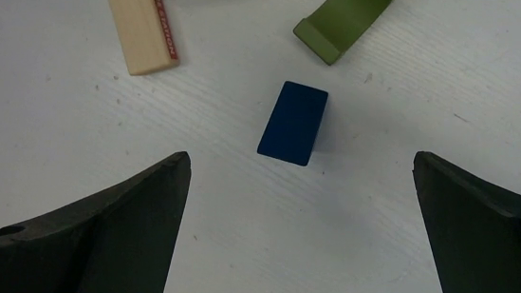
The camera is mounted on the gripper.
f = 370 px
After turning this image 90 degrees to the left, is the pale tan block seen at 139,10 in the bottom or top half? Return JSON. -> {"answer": "bottom"}
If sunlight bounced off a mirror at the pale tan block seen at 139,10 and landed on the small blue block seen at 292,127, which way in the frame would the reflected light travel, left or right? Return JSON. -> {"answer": "right"}
